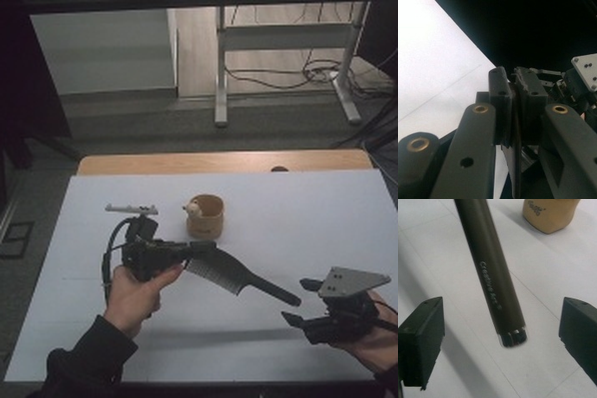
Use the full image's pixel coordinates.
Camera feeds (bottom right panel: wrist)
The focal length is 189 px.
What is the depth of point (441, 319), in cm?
9.6
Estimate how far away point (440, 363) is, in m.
0.190
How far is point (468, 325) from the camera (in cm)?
21.4
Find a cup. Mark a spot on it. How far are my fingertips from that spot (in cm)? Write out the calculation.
Where the fingertips would meet: pixel (499, 311), depth ≈ 11.2 cm
Cup: pixel (550, 212), depth ≈ 27.8 cm
Ahead = object depth − fingertip depth = 27.8 − 11.2 = 16.6 cm
Right of the fingertips ≈ 8.9 cm
Down from the fingertips ≈ -13.8 cm
Total distance = √(ahead² + right² + down²) = √(16.6² + 8.9² + (-13.8)²) = 23.3 cm
